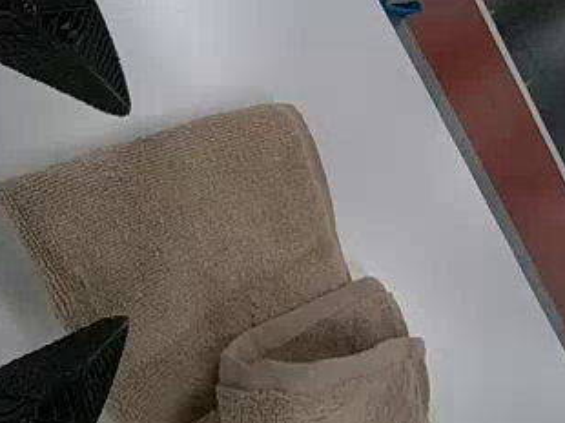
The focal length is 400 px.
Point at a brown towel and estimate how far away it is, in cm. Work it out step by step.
Position in the image: (177, 225)
Edge pixels: (63, 321), (325, 186)
Apparent size = sqrt((325 - 63)^2 + (321 - 186)^2) = 295 px
True size: about 17.1 cm
Depth = focal length * true size / apparent size = 400 * 17.1 / 295 = 23.2 cm
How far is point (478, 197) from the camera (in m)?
0.42
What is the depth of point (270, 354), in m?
0.23
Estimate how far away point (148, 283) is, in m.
0.20
